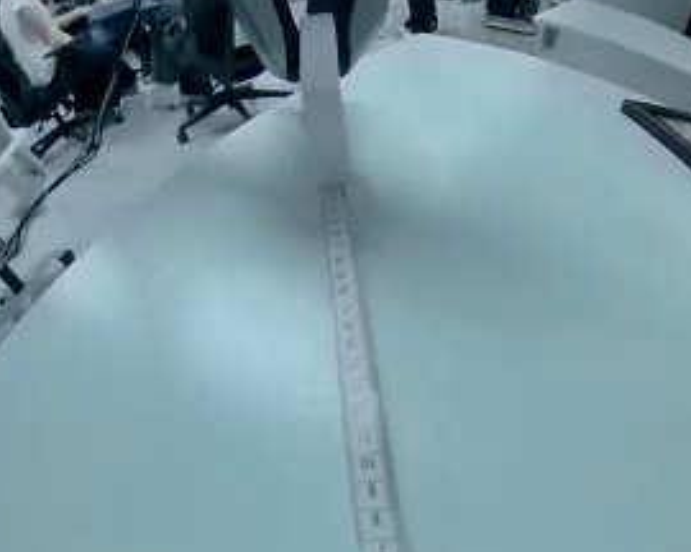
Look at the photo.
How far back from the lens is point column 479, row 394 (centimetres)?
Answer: 13.0 cm
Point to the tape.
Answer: column 357, row 407
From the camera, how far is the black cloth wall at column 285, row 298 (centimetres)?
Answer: I don't see the black cloth wall anywhere in the frame.
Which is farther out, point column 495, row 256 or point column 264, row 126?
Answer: point column 264, row 126
